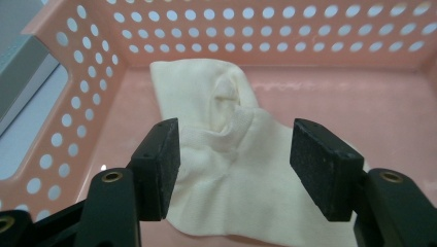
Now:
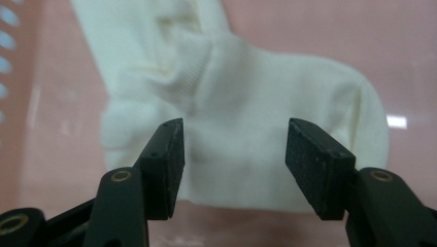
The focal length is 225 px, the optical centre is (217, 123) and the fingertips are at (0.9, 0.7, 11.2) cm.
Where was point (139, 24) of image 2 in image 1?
[199, 98]
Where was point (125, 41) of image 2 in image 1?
[186, 108]
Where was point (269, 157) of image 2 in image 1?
[290, 202]
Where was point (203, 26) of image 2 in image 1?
[243, 105]
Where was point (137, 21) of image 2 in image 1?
[198, 96]
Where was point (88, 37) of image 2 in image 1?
[159, 102]
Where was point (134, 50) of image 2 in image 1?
[192, 114]
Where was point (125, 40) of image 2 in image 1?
[186, 107]
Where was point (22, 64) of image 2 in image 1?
[99, 116]
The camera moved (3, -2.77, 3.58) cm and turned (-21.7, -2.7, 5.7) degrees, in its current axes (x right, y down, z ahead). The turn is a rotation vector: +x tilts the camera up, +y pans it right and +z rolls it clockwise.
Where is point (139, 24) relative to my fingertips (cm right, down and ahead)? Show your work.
Same point in image 1: (199, 98)
Lens distortion: small
Corrected for the turn = (199, 98) rotated by (21.7, 2.7, -5.7) degrees = (201, 5)
Parallax in x = 201 - 139 = 62 px
Pixels from centre = 201 - 217 = -16 px
Depth = (focal length * move right - pixels from centre * move ahead) / parallax = (225 * 3 - (-16) * 3.58) / 62 = (675 - (-57.28)) / 62 = 732.28 / 62 = 11.8 cm
Right of the camera = (x - centre x) * depth / focal length = (139 - 217) * 11.8 / 225 = -4.1 cm
Down from the camera = (y - centre y) * depth / focal length = (24 - 123) * 11.8 / 225 = -5.2 cm
From the fingertips = (right, down, depth) - fingertips = (-4.1, -5.2, 11.8) - (0.9, 0.7, 11.2) = (-5.0, -5.9, 0.6) cm
Between the fingers? no
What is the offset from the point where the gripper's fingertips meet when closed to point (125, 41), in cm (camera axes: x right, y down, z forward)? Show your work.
Same point in image 1: (186, 108)
Lens distortion: small
Corrected for the turn = (186, 108) rotated by (21.7, 2.7, -5.7) degrees = (188, 19)
Parallax in x = 188 - 125 = 63 px
Pixels from centre = 188 - 217 = -29 px
Depth = (focal length * move right - pixels from centre * move ahead) / parallax = (225 * 3 - (-29) * 3.58) / 63 = (675 - (-103.82)) / 63 = 778.82 / 63 = 12.4 cm
Right of the camera = (x - centre x) * depth / focal length = (125 - 217) * 12.4 / 225 = -5.1 cm
Down from the camera = (y - centre y) * depth / focal length = (41 - 123) * 12.4 / 225 = -4.5 cm
From the fingertips = (right, down, depth) - fingertips = (-5.1, -4.5, 12.4) - (0.9, 0.7, 11.2) = (-6.0, -5.2, 1.2) cm
Between the fingers? no
